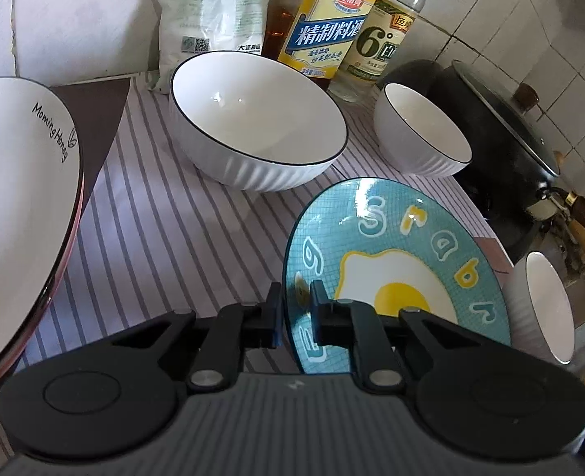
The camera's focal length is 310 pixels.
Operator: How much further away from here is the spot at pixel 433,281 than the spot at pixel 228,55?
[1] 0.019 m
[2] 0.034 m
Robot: 2
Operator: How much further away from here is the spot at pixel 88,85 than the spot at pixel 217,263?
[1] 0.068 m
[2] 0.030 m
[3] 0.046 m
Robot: 2
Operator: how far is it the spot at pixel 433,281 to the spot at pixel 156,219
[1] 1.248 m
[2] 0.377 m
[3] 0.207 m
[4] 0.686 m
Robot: 3
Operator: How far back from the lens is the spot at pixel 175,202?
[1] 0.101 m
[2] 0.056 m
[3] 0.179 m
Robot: 3
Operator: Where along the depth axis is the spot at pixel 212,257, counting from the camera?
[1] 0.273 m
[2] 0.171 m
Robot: 2
